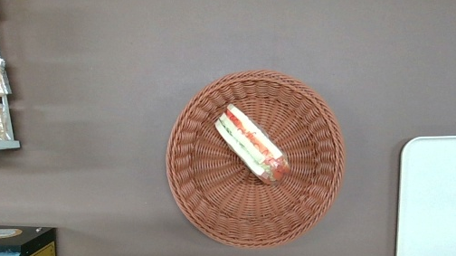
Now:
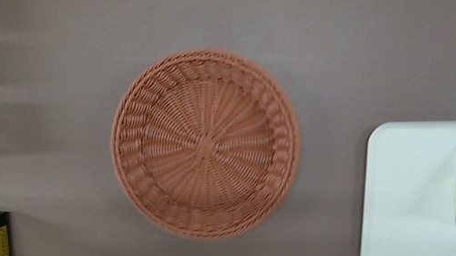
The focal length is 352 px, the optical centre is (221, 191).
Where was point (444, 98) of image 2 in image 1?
out of view
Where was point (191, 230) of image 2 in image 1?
[241, 239]
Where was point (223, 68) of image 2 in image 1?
[272, 87]
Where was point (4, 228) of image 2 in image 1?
[53, 243]
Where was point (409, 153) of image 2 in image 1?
[438, 163]
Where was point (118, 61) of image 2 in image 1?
[169, 81]
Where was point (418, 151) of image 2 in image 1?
[446, 161]
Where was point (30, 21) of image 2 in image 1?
[84, 44]
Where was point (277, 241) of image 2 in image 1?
[318, 249]
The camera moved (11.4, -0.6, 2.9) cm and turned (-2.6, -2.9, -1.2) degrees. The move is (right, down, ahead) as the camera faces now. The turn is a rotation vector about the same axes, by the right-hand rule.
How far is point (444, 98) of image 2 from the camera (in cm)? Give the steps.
Match in image 1: out of view, so can't triangulate
Depth by eye ≈ 55.5 cm
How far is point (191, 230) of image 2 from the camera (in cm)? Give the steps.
Match in image 1: (241, 239)
Lens distortion: small
With the camera's turn undone = (241, 239) rotated by (2.6, 2.9, 1.2) degrees = (258, 224)
Parallax in x = 258 - 191 = 67 px
Pixels from centre = 258 - 221 = 37 px
Depth = (focal length · move right - pixels from centre · move ahead) / parallax = (352 · 11.4 - 37 · 2.9) / 67 = (4012.8 - 107.3) / 67 = 3905.5 / 67 = 58.3 cm
